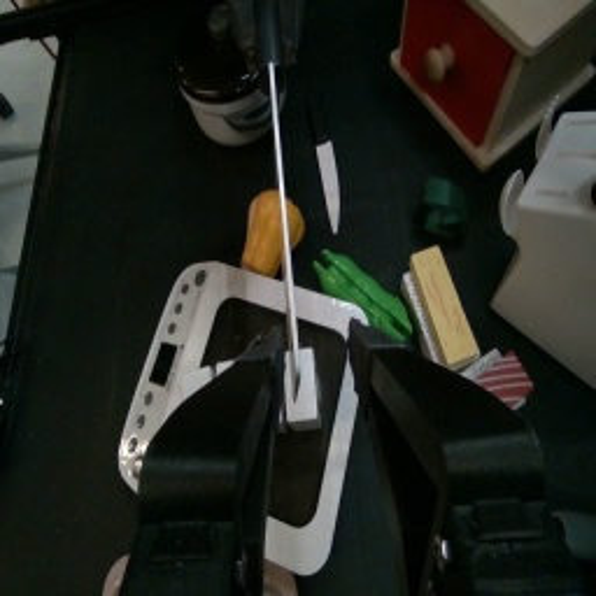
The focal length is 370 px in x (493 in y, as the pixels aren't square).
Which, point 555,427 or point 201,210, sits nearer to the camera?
point 555,427

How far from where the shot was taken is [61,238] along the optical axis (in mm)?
389

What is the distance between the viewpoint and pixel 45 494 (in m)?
0.305

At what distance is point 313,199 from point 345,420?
17.0 cm

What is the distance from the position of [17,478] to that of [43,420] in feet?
0.127

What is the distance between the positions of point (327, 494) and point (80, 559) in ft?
0.659

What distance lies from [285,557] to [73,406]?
21.8 centimetres

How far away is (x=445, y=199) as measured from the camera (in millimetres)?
309

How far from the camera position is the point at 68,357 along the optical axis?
1.129 feet

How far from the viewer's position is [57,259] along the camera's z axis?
38.1cm

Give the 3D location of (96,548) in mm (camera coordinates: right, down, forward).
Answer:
(-161, 150, 287)

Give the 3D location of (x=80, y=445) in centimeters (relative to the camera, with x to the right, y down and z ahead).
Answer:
(-19.1, 9.8, 31.5)

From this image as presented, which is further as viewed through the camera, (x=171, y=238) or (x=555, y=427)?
(x=171, y=238)

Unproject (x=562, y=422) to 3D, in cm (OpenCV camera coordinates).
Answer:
(19.7, 7.1, 27.2)

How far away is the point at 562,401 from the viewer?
0.277 metres

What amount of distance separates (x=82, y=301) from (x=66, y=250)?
2.18 inches

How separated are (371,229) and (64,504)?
0.320 metres

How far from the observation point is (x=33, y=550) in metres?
0.292

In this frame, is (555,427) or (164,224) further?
(164,224)

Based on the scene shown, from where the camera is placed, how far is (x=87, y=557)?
0.286 metres

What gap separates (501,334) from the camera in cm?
29.9
